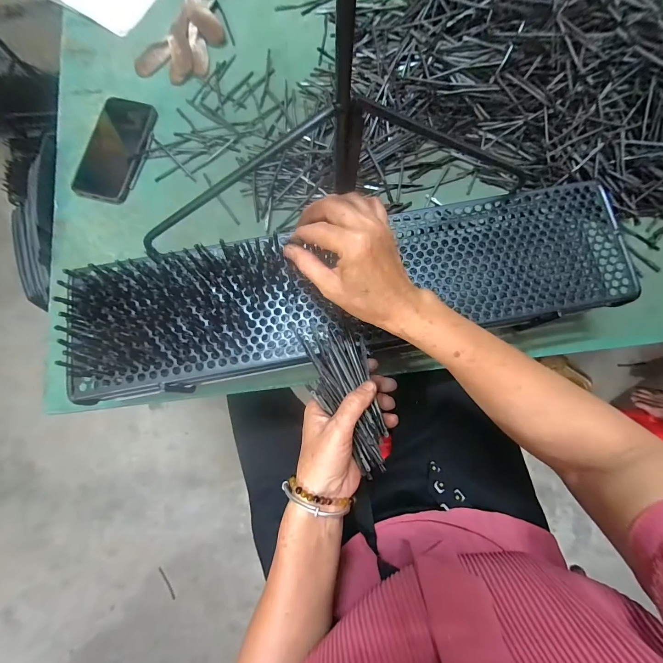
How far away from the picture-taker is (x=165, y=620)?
3.059ft

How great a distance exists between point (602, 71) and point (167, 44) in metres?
0.638

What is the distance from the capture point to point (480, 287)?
1.078 feet

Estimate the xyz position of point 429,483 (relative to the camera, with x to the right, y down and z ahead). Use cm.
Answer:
(12.7, 19.7, 39.3)

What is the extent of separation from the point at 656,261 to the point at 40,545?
1603 millimetres

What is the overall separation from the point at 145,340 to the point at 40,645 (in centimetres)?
127.1

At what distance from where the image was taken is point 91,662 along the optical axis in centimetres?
90.6

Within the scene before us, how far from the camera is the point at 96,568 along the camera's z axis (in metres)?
0.916

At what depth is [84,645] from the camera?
35.62 inches

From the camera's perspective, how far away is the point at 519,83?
0.440 m

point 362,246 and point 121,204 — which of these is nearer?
point 362,246

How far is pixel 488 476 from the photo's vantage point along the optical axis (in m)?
0.389

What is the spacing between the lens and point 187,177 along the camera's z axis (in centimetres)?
44.5

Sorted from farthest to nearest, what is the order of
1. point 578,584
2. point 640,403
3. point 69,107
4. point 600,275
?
1. point 640,403
2. point 69,107
3. point 600,275
4. point 578,584

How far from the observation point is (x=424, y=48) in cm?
45.3

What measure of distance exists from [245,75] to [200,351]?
1.510ft

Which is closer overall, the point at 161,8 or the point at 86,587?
the point at 161,8

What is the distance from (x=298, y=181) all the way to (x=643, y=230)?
0.499m

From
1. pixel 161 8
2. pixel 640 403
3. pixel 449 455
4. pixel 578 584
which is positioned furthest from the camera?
pixel 640 403

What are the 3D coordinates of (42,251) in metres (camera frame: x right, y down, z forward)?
(-0.397, -0.110, 0.418)

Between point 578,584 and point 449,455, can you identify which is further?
point 449,455

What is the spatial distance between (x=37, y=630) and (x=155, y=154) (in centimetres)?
136.9

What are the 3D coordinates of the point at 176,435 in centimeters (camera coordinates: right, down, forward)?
(-49.4, 32.9, 96.5)
